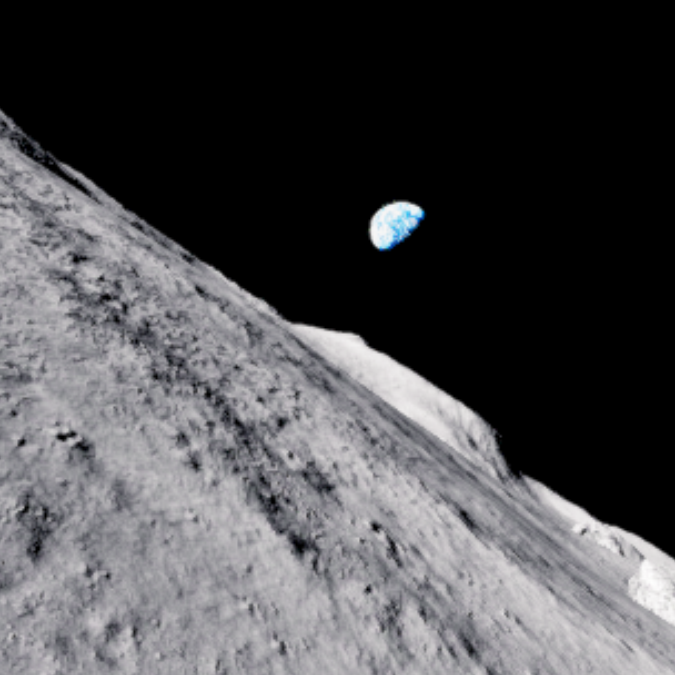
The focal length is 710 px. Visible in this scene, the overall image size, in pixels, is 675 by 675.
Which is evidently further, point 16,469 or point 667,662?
point 667,662

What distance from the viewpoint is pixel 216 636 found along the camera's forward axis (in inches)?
531

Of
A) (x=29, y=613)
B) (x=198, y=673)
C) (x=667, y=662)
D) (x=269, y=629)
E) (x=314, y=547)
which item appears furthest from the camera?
(x=667, y=662)

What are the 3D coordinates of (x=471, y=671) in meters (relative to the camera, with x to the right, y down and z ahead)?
(3.68, 8.98, 18.52)

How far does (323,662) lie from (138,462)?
687cm

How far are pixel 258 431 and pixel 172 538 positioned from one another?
40.8ft

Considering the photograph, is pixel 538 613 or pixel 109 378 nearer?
pixel 109 378

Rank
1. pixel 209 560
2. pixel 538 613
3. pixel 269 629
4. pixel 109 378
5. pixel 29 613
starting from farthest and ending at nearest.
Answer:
pixel 538 613 > pixel 109 378 > pixel 209 560 > pixel 269 629 > pixel 29 613

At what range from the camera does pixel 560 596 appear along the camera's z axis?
33.7 metres

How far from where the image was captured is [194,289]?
2395 inches

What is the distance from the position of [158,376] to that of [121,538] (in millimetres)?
12513

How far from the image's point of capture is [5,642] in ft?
34.5

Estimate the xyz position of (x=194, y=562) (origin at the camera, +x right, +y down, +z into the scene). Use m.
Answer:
(-2.84, 4.77, 15.52)

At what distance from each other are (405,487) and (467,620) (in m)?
14.8

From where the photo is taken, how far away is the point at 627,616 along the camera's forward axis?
131 feet

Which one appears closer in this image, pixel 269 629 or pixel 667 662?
pixel 269 629

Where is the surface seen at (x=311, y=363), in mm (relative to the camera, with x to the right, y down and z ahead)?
(-1909, 2712, 70887)

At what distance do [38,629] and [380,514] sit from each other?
1814 cm

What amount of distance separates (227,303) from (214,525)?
172 feet

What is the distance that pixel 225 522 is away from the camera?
18.3m

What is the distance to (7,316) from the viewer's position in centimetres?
2258

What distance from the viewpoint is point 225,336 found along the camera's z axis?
4661cm

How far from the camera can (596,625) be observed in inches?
1253
